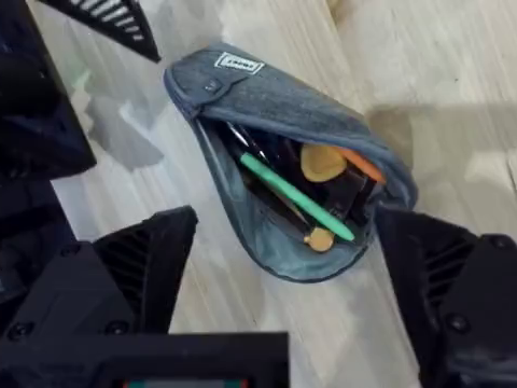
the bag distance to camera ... 33.8 centimeters
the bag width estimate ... 11.2 centimeters
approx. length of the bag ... 21.7 centimeters
